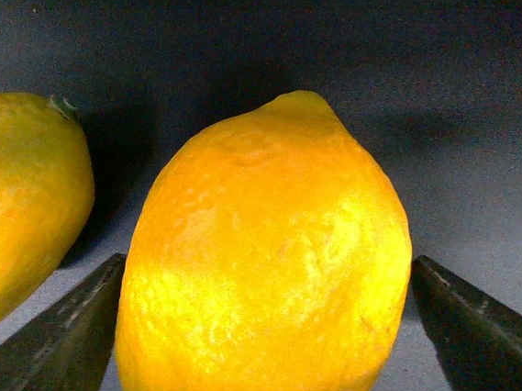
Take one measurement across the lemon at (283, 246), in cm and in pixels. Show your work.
True size ≈ 6.0 cm
Edges: (130, 246), (410, 246)
Size in the image = 410 - 130 = 280 px
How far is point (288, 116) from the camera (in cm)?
8.1
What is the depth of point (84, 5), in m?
0.125
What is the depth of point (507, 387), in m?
0.069
